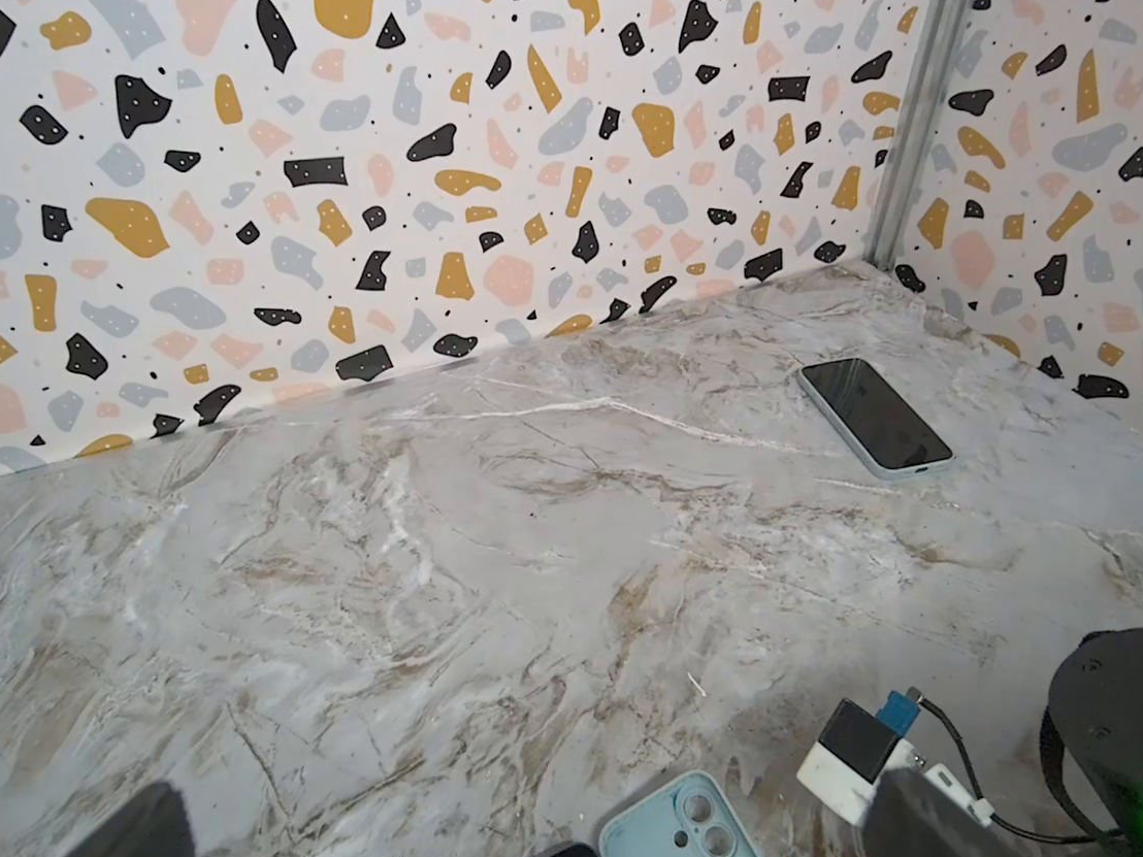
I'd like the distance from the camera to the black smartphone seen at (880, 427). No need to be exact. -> 623 millimeters
